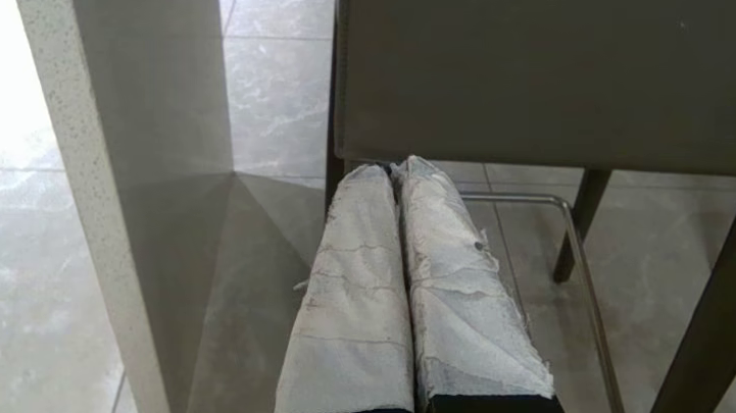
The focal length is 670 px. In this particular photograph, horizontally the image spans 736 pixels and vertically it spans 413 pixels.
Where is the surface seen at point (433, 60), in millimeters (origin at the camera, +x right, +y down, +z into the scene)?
(40, -90, 418)

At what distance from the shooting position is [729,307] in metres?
0.575

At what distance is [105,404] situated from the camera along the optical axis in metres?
0.879

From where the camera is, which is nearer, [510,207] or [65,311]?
[65,311]

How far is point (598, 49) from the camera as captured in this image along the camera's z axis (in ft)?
1.356

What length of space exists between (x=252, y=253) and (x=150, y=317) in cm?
43.8

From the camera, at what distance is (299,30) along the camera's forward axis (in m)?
1.777

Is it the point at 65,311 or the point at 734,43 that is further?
the point at 65,311

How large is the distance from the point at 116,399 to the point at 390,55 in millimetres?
691

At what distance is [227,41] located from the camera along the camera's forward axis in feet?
5.590

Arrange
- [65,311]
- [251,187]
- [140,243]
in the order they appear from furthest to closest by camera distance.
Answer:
[251,187] > [65,311] > [140,243]

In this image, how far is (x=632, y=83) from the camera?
42.8 centimetres

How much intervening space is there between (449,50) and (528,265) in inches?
31.17

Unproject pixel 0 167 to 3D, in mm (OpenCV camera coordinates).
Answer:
(-714, -76, 1253)

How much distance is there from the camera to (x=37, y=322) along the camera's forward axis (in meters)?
0.975

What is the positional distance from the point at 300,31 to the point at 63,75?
4.358 feet

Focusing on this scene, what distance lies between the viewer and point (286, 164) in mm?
1323

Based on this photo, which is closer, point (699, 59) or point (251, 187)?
point (699, 59)

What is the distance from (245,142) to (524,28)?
102.6 centimetres

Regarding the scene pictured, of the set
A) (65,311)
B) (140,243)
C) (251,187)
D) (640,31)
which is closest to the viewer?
(640,31)

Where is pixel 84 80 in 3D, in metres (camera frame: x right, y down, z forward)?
(-0.215, -0.096, 0.493)

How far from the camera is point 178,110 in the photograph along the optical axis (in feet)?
2.581

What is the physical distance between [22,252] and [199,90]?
0.453 meters
